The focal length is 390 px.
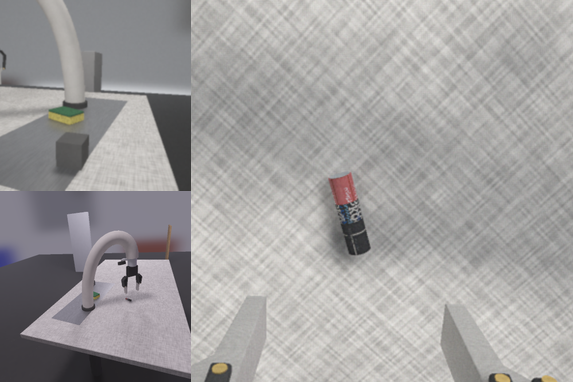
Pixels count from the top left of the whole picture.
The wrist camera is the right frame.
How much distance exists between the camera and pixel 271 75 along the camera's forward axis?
0.221 meters

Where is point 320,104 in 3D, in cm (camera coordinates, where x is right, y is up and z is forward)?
(-3.6, 5.1, 22.8)

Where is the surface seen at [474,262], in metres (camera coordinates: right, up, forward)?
(0.059, -0.047, 0.261)

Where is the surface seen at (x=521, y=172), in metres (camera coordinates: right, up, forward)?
(0.085, 0.011, 0.249)

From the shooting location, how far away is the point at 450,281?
0.861 ft

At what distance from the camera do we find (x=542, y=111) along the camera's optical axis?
24.1 cm

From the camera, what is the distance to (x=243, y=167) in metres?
0.232

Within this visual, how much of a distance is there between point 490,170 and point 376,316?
0.121 meters

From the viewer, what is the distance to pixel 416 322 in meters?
0.268

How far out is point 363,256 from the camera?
0.253 meters

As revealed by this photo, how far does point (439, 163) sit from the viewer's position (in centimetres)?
24.3

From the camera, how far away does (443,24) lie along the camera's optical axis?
0.224m

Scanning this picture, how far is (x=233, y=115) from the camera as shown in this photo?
22.5cm
